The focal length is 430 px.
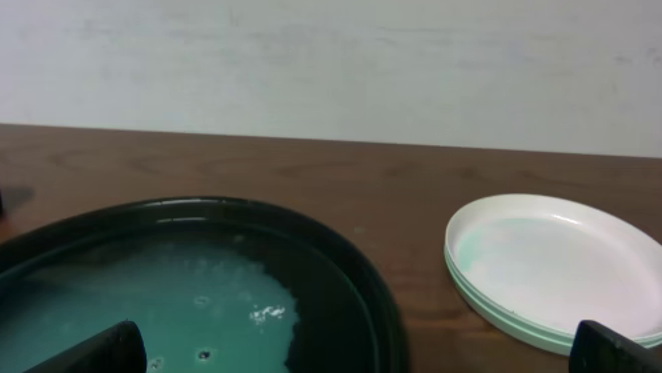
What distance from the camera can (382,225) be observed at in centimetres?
43.3

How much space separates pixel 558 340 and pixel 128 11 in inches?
23.75

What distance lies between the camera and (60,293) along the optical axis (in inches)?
13.64

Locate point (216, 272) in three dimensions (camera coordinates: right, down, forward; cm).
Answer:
(-9.6, 7.3, 36.7)

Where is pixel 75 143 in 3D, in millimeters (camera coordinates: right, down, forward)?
(-356, -60, 618)

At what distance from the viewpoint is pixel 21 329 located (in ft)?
1.03

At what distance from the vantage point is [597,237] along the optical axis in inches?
15.33

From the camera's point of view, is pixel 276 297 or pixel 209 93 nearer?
pixel 276 297

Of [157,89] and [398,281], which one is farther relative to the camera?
[157,89]

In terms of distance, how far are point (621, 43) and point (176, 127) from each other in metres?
0.60

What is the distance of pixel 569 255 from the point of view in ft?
1.23

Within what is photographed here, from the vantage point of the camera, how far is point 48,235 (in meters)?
0.39

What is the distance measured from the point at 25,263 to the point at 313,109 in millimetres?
369

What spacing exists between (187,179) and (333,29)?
0.842ft

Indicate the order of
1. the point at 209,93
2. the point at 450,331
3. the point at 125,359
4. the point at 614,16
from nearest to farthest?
1. the point at 125,359
2. the point at 450,331
3. the point at 614,16
4. the point at 209,93

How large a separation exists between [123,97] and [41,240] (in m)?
0.31

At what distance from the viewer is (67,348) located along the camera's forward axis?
0.984 feet

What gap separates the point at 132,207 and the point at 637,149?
625 millimetres

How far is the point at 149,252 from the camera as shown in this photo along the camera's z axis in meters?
0.39

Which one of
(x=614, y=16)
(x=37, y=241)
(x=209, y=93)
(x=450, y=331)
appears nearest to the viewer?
(x=450, y=331)

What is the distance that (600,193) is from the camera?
48.5 centimetres

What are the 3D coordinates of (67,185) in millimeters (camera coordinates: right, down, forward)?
(-304, 0, 510)
